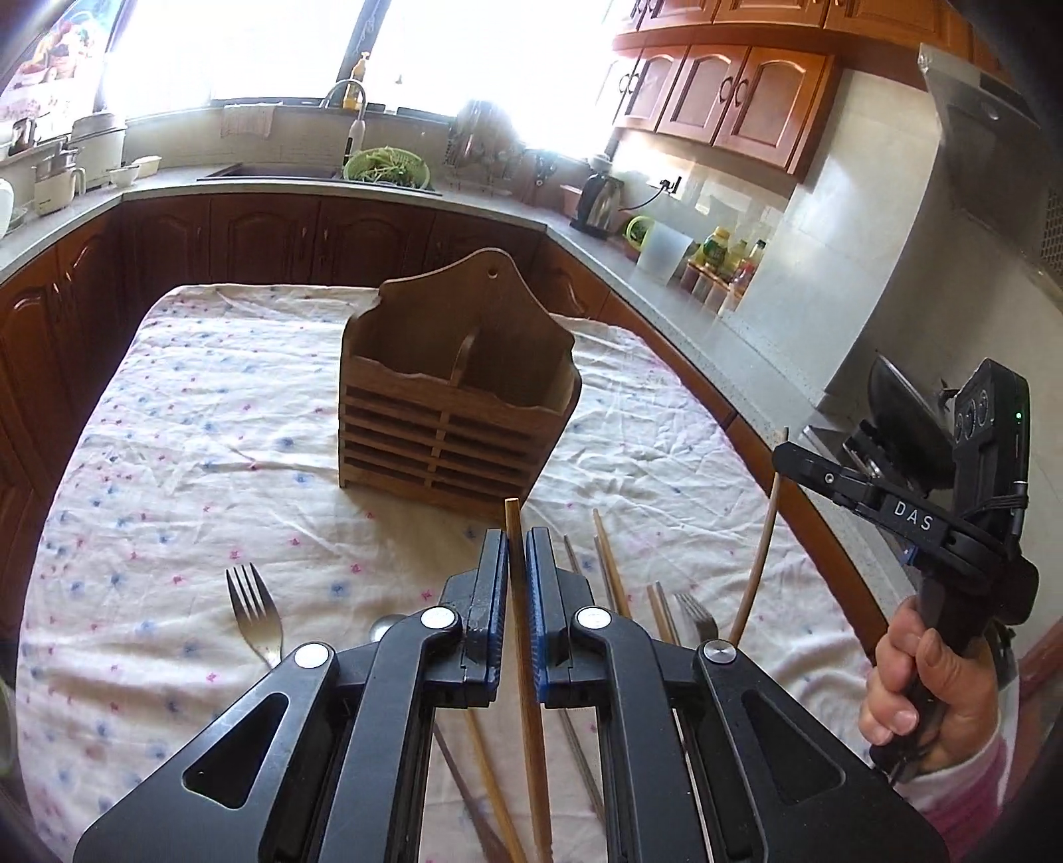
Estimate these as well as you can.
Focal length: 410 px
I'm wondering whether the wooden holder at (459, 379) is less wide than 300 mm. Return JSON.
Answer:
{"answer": true}
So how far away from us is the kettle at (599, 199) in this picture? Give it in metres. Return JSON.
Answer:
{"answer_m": 1.233}
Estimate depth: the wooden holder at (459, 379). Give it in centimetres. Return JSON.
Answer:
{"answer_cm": 23.6}
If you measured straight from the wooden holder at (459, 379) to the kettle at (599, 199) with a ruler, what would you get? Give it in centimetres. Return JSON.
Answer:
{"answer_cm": 131.4}
